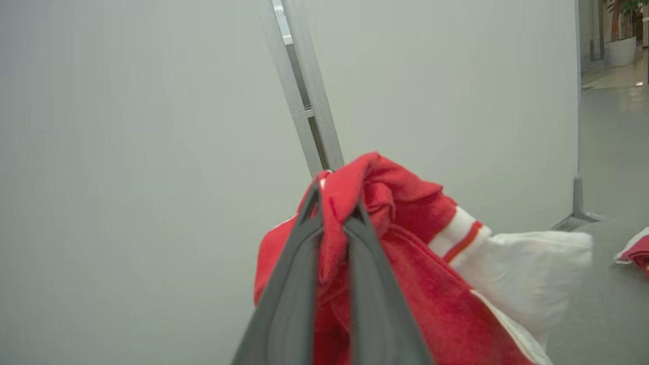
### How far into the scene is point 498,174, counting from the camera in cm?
75.0cm

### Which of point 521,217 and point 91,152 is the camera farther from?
point 521,217

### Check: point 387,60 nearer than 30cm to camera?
no

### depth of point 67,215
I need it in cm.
40.1cm

